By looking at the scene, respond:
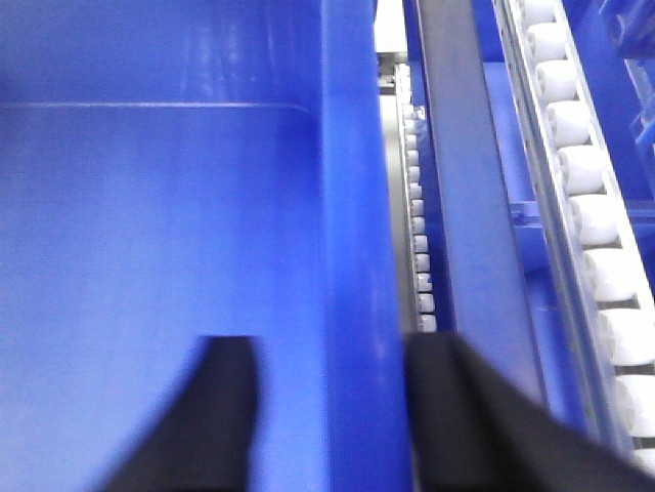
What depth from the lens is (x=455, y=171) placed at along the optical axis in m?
0.289

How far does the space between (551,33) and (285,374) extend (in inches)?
12.15

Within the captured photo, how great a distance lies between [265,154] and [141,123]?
0.262 ft

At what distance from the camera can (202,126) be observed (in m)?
0.318

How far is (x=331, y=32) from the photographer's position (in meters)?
0.192

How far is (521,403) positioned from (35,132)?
340 millimetres

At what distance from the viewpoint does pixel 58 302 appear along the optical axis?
265mm

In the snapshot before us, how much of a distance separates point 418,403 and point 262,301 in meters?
0.202

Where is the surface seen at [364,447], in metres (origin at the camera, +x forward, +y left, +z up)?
(0.117, -0.009, -0.050)

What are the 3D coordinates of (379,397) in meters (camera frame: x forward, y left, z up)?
(0.117, -0.012, -0.038)

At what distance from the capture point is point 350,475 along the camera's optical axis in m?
0.117

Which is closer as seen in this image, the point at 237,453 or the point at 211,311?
the point at 237,453

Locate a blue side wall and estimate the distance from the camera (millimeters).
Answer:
(368, 205), 160 millimeters

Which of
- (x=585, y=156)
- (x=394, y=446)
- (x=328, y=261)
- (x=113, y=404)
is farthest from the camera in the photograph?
(x=585, y=156)

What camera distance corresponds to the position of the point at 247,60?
31.0cm

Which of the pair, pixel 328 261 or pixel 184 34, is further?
pixel 184 34

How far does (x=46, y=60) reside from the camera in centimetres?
30.6

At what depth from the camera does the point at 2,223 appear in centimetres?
30.6

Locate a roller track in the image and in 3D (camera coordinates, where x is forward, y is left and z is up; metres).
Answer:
(583, 205), at (0.317, -0.159, 0.016)
